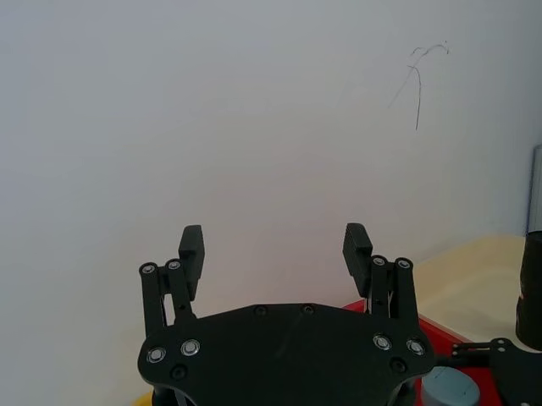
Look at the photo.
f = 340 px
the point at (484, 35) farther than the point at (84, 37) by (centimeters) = 28.8
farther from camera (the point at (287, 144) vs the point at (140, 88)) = point at (287, 144)
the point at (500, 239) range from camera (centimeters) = 70.8
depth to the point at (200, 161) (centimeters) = 39.7
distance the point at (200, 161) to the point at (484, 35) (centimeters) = 57.5
